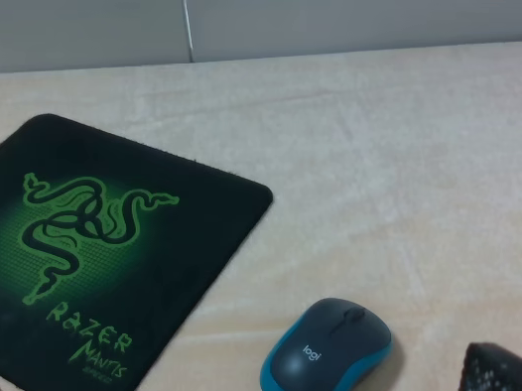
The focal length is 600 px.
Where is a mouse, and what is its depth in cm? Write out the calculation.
Pixel: (337, 342)
Opposite edges: (290, 328), (353, 386)
Size in the image = sqrt((353 - 290)**2 + (386 - 328)**2) = 86 px
Physical size ~ 5.2 cm
Depth = focal length * physical size / size in the image = 600 * 5.2 / 86 = 36.3 cm
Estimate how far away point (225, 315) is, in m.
0.443
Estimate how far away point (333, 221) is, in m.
0.495
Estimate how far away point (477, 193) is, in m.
0.499
